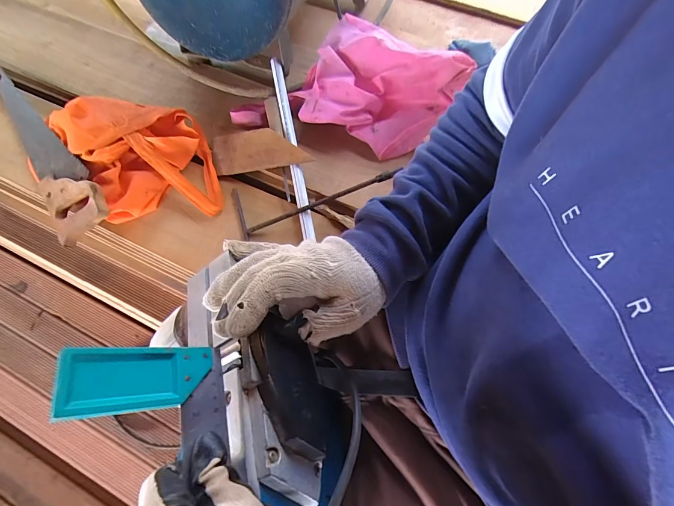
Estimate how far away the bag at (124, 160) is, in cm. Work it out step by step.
Opposite edges: (47, 125), (199, 125)
Real span ≈ 27.4 cm
Apparent span = 199 - 47 = 152 px
Focal length ≈ 350 px
Distance from the camera = focal length * real span / apparent span = 350 * 27.4 / 152 = 63.1 cm
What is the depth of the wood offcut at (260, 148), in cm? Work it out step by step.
Opposite edges: (216, 170), (311, 157)
Real span ≈ 17.9 cm
Apparent span = sqrt((311 - 216)^2 + (170 - 157)^2) = 96 px
Distance from the camera = focal length * real span / apparent span = 350 * 17.9 / 96 = 65.3 cm
